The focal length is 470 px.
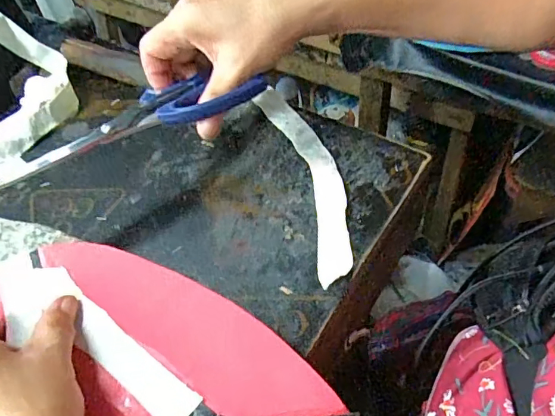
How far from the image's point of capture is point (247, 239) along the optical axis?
13.32 inches

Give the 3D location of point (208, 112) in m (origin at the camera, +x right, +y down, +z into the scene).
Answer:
(-0.045, -0.063, 0.321)

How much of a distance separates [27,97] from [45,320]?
0.286m

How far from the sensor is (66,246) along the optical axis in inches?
12.89

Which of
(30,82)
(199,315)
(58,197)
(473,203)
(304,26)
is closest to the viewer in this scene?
(199,315)

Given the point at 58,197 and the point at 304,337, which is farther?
the point at 58,197

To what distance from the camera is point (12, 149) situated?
0.433 meters

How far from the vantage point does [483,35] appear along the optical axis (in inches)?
13.16

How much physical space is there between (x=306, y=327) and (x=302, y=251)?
0.055 metres

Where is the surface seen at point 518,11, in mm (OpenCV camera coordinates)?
(169, -137, 320)

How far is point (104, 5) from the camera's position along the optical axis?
1334 millimetres

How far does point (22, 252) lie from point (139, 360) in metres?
0.130

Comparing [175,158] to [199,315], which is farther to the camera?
[175,158]

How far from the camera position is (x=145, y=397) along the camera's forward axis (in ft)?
0.833

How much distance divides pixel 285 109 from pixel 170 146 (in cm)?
10.4

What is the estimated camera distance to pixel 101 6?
1344 millimetres

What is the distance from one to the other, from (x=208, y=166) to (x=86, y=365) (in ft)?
0.588

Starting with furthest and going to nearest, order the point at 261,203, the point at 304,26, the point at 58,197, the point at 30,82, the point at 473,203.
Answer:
the point at 473,203 > the point at 30,82 > the point at 58,197 > the point at 261,203 > the point at 304,26

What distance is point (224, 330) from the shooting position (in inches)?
10.70

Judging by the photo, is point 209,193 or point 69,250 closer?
point 69,250

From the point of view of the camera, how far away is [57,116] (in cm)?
45.1

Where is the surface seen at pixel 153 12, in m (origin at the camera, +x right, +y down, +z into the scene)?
(-0.302, -0.485, 1.230)

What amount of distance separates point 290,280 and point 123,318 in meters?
0.103
